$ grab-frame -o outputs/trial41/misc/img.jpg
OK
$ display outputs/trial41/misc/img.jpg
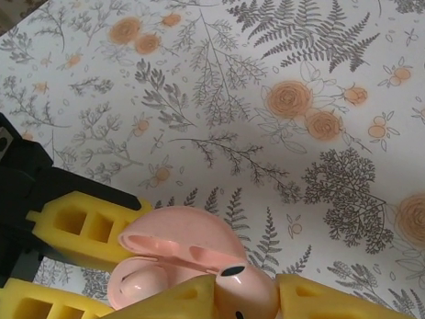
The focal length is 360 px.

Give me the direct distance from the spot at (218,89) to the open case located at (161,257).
~23.7 cm
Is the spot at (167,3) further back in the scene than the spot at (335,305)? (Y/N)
Y
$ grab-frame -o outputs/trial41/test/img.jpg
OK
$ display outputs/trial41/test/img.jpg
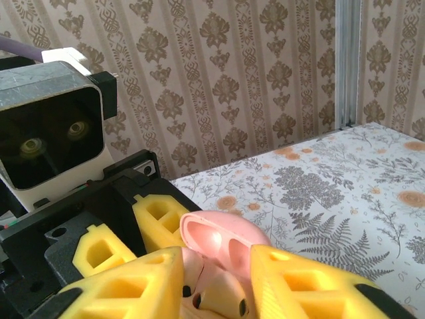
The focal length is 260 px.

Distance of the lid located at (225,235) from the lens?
~9.9 cm
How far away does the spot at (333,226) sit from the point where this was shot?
~39.1 cm
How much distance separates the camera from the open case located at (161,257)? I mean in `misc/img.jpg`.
~13.0 cm
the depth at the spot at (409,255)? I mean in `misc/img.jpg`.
~23.5 cm
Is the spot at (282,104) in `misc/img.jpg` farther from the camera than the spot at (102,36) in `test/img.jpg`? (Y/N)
N
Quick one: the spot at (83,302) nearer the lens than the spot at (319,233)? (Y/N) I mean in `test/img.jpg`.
Y
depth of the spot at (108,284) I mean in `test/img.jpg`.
~6.6 cm
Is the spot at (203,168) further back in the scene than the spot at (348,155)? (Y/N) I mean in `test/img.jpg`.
Y
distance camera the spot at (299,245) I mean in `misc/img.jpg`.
~26.0 cm
